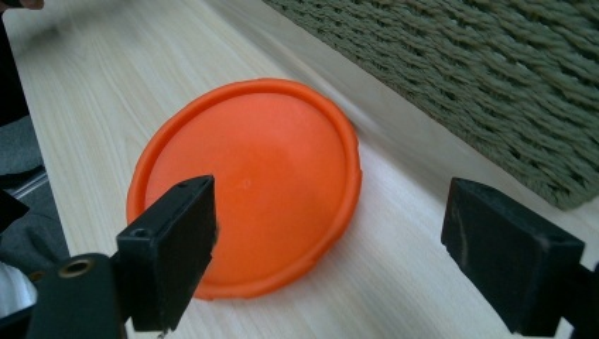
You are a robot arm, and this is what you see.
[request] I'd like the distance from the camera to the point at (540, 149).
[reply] 5.9 inches
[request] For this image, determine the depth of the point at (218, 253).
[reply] 7.2 inches
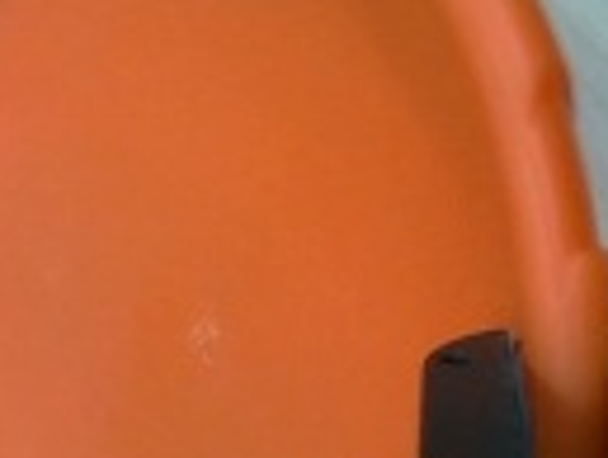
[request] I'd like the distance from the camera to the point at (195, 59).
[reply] 6.4 inches
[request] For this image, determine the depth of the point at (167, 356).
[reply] 6.5 inches
